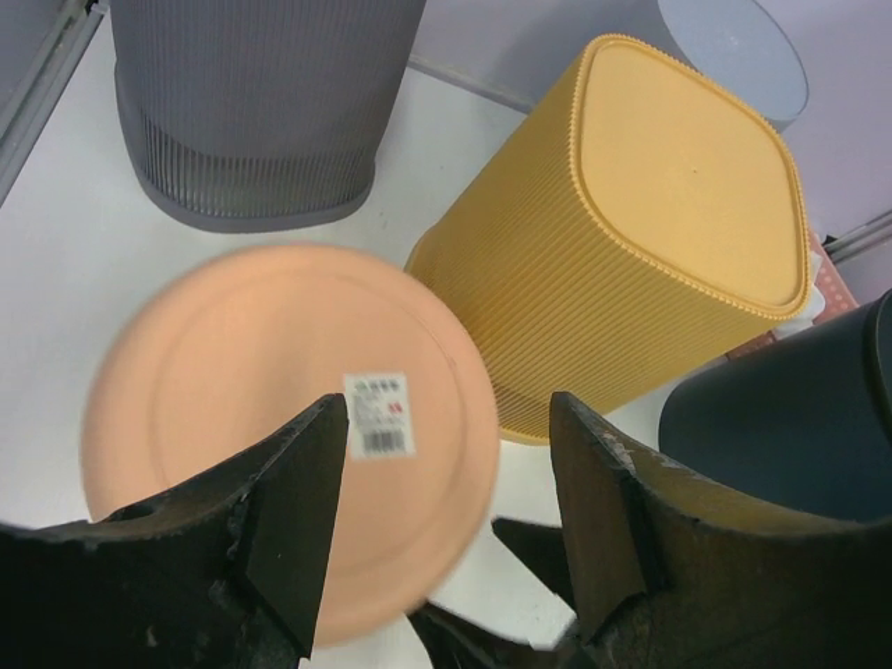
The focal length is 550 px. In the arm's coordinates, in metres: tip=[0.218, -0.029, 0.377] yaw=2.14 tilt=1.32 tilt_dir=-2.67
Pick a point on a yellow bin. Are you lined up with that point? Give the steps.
Yellow bin: pixel (627, 243)
Where the gripper would land if lowered vertically: (350, 475)
Offset right in the picture ≈ 0.141 m
Offset up in the picture ≈ 0.131 m
Picture right, in the arm's axes = (cos(yaw), sin(yaw)) = (cos(2.14), sin(2.14)) = (-0.539, 0.842)
Picture up, in the arm's axes = (-sin(yaw), cos(yaw)) = (-0.842, -0.539)
Move = offset right * picture right + offset up * picture up = 0.141 * (-0.539, 0.842) + 0.131 * (-0.842, -0.539) = (-0.186, 0.048) m
New position = tip + move = (0.218, -0.029) + (-0.186, 0.048) = (0.032, 0.019) m
Length of the move = sqrt((-0.186)^2 + 0.048^2) = 0.192 m
Lined up (within 0.02 m)? 0.192 >= 0.02, so no
